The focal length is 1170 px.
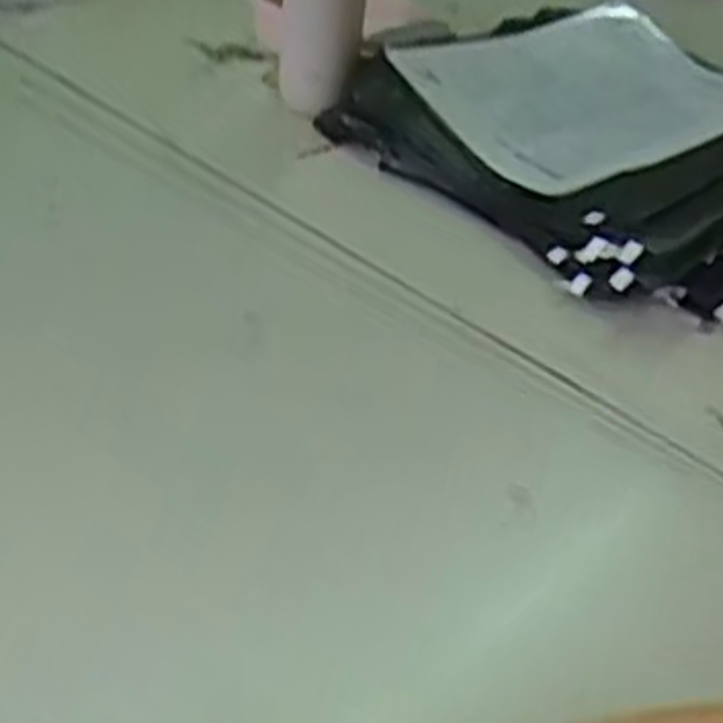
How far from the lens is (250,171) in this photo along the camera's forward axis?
928 millimetres

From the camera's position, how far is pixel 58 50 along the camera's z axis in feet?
3.360

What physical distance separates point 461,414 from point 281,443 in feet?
0.394

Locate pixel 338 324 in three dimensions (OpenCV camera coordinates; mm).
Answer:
(-15, -25, 795)

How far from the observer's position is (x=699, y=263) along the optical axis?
0.818 meters

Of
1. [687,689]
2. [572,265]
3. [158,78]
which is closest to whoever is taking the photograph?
[687,689]

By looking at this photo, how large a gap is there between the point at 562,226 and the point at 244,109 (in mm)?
302

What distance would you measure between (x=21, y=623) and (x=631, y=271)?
46.0 centimetres

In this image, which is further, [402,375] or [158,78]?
[158,78]

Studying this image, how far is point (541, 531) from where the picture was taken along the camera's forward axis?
69.1 centimetres

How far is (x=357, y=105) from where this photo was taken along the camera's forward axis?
96.1cm

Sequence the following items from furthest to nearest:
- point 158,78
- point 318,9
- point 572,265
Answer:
point 158,78 > point 318,9 > point 572,265

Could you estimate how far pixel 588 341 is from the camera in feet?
2.553

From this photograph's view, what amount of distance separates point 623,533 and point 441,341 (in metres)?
0.186

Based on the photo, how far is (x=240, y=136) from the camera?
0.961 m

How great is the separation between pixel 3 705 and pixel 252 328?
0.948ft

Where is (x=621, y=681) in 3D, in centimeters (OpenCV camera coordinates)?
(16.0, 19.6, 70.9)

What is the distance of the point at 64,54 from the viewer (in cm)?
102.4

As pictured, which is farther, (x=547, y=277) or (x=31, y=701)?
(x=547, y=277)

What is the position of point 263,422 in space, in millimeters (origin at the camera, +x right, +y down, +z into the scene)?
(-65, 41, 769)

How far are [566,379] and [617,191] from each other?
218mm

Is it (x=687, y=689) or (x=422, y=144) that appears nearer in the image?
(x=687, y=689)

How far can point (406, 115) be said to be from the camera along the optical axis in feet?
3.125
